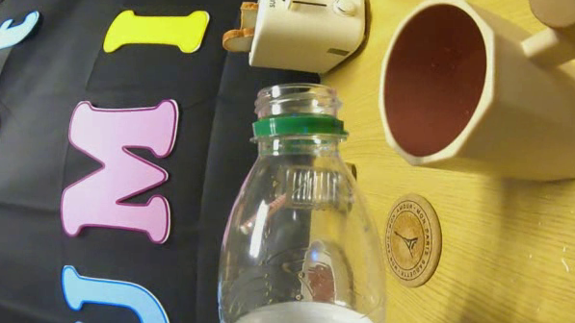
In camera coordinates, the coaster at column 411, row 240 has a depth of 280mm.
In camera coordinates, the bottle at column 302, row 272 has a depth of 87mm.
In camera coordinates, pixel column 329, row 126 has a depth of 100mm.
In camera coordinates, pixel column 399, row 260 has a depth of 293mm.
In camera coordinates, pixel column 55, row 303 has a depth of 561mm.
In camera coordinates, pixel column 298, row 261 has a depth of 88mm.
